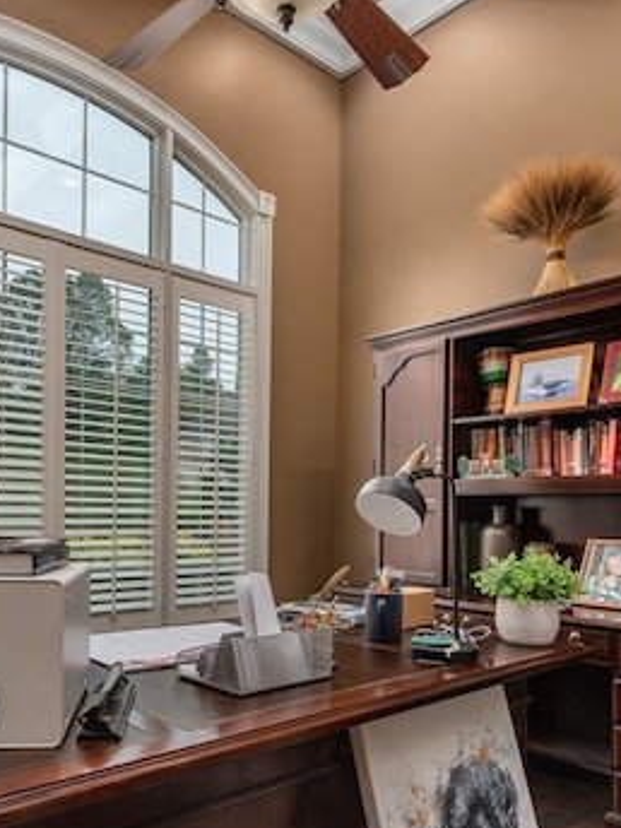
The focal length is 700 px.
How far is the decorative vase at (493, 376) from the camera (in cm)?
340.8
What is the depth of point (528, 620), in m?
1.896
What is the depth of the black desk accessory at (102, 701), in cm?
117.3
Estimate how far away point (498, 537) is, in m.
3.330
